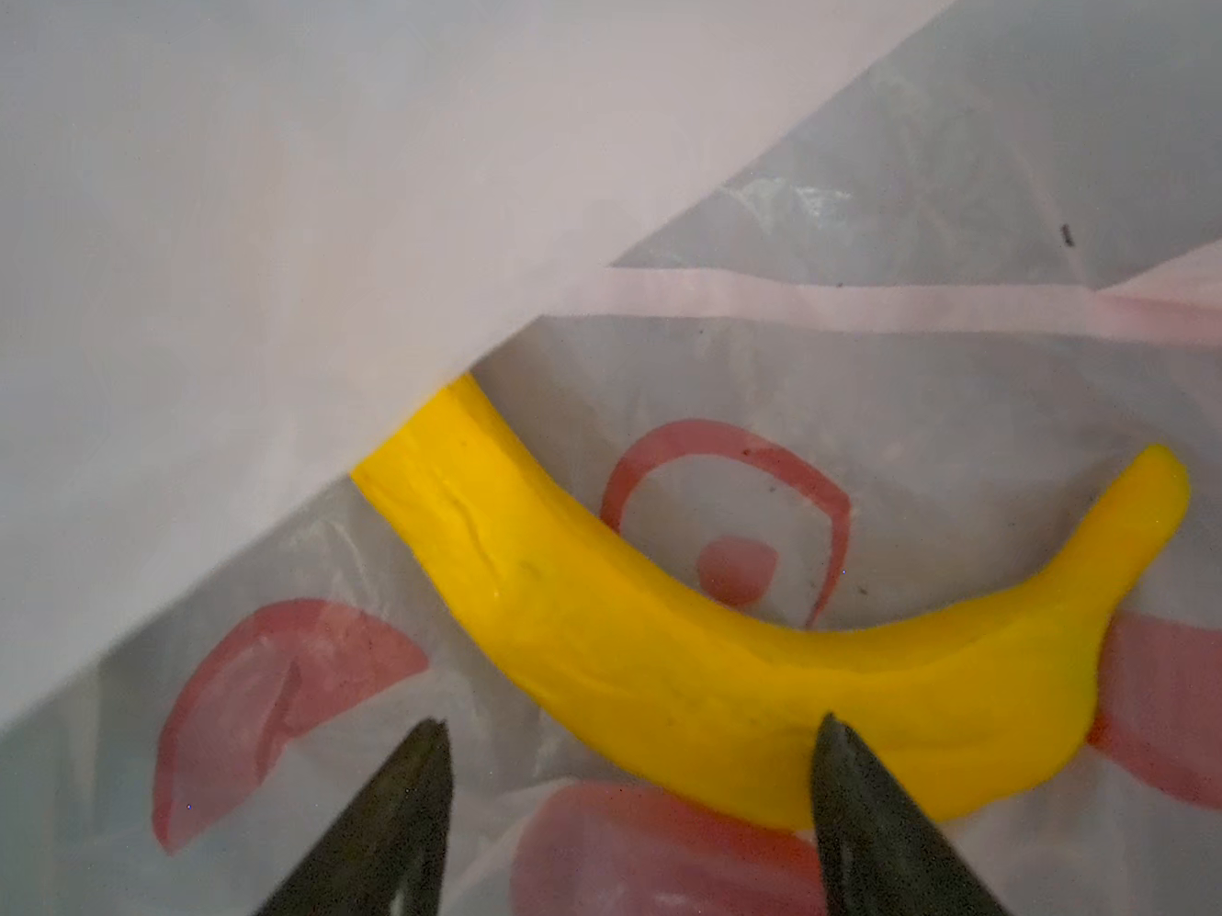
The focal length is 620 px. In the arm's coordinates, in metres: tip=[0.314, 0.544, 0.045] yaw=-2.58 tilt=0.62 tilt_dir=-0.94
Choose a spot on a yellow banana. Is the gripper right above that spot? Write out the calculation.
Yellow banana: at (742, 658)
Going straight down, the gripper lands at: (632, 716)
Gap right in the image ≈ 0.019 m
Gap up in the image ≈ 0.010 m
Image right, in the arm's axes = (cos(yaw), sin(yaw)) = (cos(-2.58), sin(-2.58)) = (-0.846, -0.533)
Image up, in the arm's axes = (-sin(yaw), cos(yaw)) = (0.533, -0.846)
Move = gap right × image right + gap up × image up = 0.019 × (-0.846, -0.533) + 0.010 × (0.533, -0.846) = (-0.011, -0.019) m
New position = tip + move = (0.314, 0.544) + (-0.011, -0.019) = (0.303, 0.525) m
Distance to move = √((-0.011)² + (-0.019)²) = 0.022 m
Lined up (within 0.02 m)? 0.022 ≥ 0.02, so no
